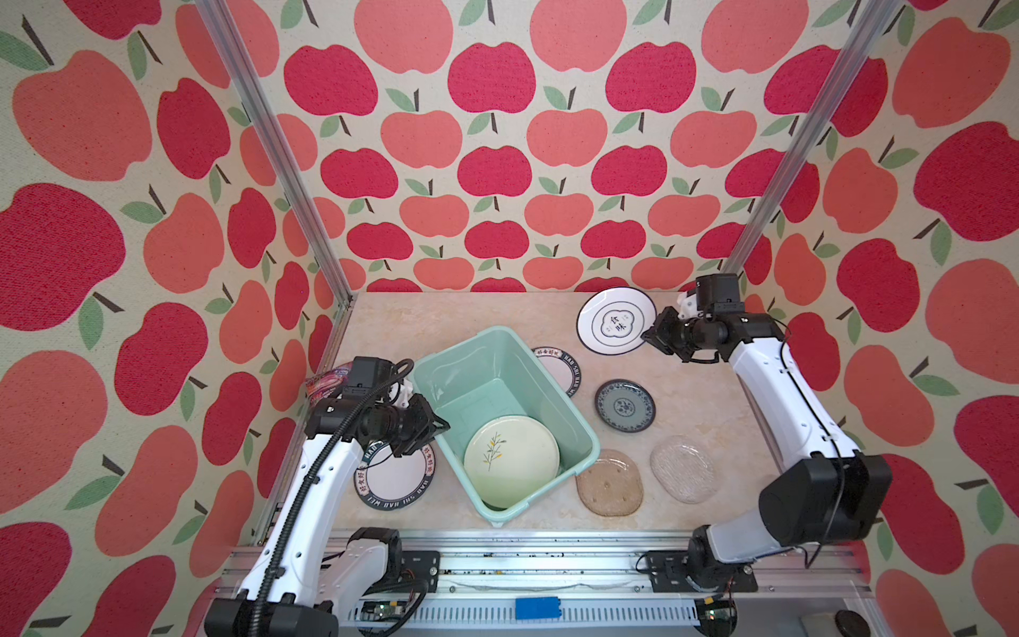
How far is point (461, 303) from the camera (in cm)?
121.3
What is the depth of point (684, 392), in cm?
102.7
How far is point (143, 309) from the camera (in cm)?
57.9
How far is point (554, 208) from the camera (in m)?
1.041
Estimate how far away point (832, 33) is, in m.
0.748
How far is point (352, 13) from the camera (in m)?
0.736
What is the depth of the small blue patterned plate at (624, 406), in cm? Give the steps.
Endpoints: (624, 379), (624, 433)
Real size: about 14.3 cm
Size in the image = 433 - 379 = 54 px
Focal length: about 390 px
Distance from the camera = focal length * real size / size in the image = 390 * 14.3 / 54 = 103.3 cm
